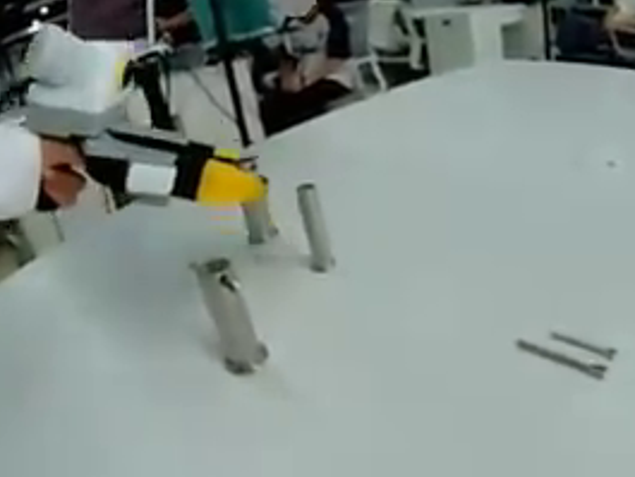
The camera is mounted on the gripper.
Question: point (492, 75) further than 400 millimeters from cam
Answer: Yes.

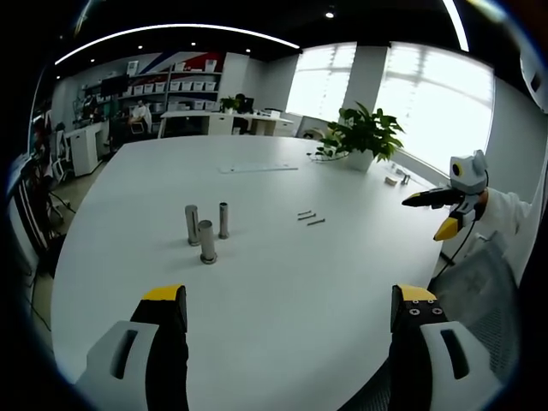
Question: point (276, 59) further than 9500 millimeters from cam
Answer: No.

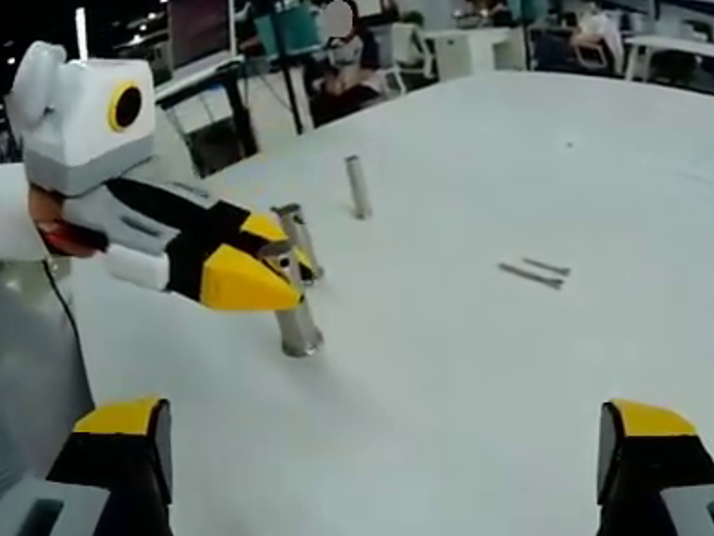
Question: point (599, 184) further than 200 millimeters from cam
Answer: Yes.

